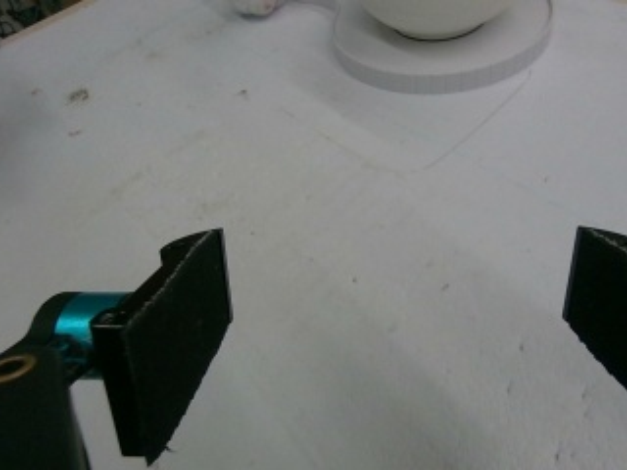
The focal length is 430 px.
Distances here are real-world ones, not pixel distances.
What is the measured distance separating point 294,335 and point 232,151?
0.144 m

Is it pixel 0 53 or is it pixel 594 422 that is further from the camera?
pixel 0 53

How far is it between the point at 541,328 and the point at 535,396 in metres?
0.030

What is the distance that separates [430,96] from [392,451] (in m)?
0.220

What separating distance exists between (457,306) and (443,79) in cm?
16.1

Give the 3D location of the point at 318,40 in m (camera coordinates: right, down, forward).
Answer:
(0.005, -0.161, 0.352)

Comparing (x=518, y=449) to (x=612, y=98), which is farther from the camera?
(x=612, y=98)

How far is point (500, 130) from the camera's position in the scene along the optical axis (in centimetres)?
25.1

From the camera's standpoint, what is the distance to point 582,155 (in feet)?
0.743

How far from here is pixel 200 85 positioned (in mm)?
349

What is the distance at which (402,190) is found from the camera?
0.784 ft

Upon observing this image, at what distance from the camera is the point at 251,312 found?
21.3 cm

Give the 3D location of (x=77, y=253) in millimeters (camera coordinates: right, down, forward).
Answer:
(-140, 11, 265)

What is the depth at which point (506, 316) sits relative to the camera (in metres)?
0.183

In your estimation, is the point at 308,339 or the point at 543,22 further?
the point at 543,22

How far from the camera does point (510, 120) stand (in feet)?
0.833

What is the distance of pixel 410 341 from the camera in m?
0.187

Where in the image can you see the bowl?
(434, 16)
